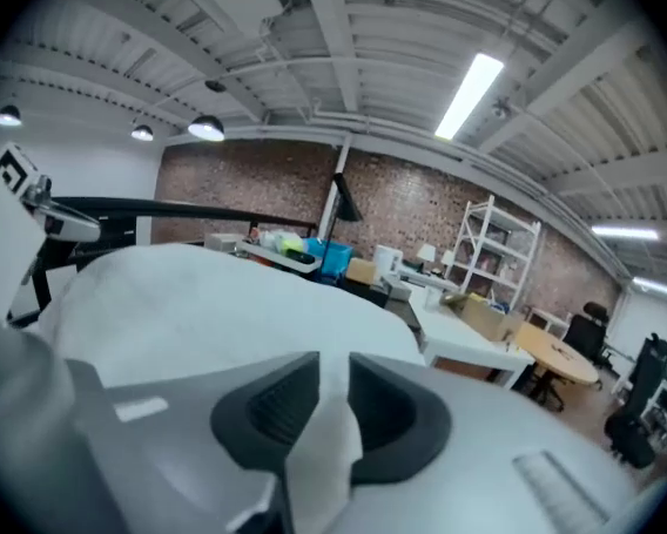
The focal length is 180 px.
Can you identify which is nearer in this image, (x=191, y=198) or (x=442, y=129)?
(x=442, y=129)

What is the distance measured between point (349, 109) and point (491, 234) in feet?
9.53

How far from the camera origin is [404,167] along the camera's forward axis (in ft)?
8.18

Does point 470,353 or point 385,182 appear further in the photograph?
point 385,182

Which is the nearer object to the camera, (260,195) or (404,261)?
(404,261)

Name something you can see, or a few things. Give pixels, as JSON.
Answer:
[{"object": "pillow", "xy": [190, 304]}, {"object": "fabric", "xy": [321, 457]}]

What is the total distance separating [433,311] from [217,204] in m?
4.31

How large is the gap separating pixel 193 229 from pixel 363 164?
13.735ft

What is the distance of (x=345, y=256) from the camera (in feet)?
3.60

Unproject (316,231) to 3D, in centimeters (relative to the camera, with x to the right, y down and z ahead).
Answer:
(-29.1, -60.3, 298.0)

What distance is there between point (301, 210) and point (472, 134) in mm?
2980

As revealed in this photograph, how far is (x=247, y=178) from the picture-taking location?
3.13 m

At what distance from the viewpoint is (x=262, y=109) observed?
2623mm

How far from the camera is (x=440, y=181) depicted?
239.3 centimetres

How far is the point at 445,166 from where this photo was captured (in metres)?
2.30

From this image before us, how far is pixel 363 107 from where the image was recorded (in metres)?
2.15

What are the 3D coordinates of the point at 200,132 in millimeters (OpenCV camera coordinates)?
(-1829, -1859, 1728)

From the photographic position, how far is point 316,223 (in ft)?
9.69
